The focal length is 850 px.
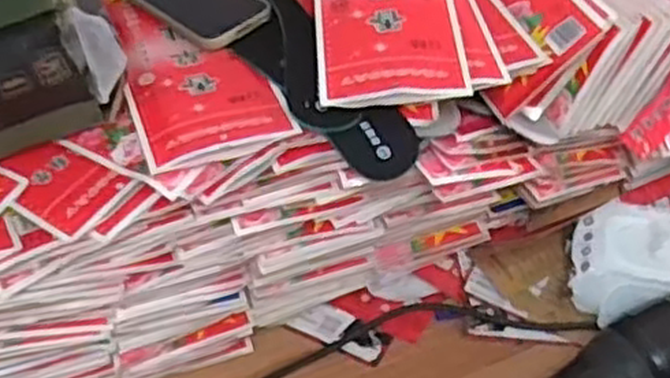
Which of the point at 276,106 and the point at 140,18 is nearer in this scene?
the point at 276,106

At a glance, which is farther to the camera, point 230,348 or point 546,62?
point 230,348

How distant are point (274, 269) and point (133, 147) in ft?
0.569

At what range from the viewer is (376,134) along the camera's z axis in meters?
0.672

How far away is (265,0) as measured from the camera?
30.28 inches

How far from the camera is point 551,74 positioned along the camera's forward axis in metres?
0.725

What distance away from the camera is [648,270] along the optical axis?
0.758 m

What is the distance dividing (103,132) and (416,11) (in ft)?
0.912

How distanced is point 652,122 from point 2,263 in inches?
22.75

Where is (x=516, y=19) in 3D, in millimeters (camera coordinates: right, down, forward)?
(161, -150, 745)

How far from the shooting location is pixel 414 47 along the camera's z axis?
27.07 inches

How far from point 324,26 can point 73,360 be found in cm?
36.0

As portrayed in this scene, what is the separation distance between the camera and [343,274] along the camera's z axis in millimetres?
809

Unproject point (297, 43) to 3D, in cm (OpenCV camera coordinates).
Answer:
(-3.1, -12.3, 71.5)

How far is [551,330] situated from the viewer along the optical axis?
0.802 meters

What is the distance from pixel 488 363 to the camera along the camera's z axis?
780 mm

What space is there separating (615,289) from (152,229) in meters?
0.416

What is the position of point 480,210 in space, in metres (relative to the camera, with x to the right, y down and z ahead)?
(0.144, 0.021, 0.833)

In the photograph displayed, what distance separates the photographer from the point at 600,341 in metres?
0.723

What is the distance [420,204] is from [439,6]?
0.608 feet

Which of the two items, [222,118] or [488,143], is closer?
[222,118]
